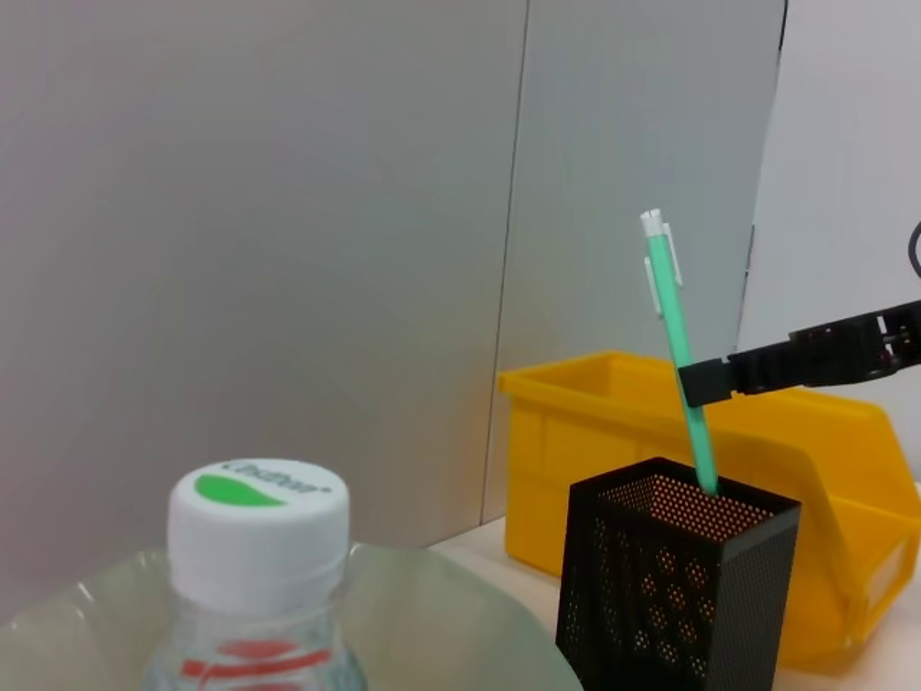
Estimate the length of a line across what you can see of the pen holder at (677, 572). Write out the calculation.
Real span ~ 9.6 cm
Opposite edges: (562, 568), (787, 589)
Span in pixels = sqrt((787 - 562)**2 + (589 - 568)**2) = 226 px
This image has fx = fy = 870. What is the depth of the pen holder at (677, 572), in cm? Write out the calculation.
Depth = focal length * real span / span in pixels = 870 * 9.6 / 226 = 37.0 cm
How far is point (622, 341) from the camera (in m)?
0.71
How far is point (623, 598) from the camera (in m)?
0.36
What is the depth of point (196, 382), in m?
0.41
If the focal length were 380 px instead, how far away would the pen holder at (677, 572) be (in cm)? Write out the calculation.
Depth = focal length * real span / span in pixels = 380 * 9.6 / 226 = 16.1 cm
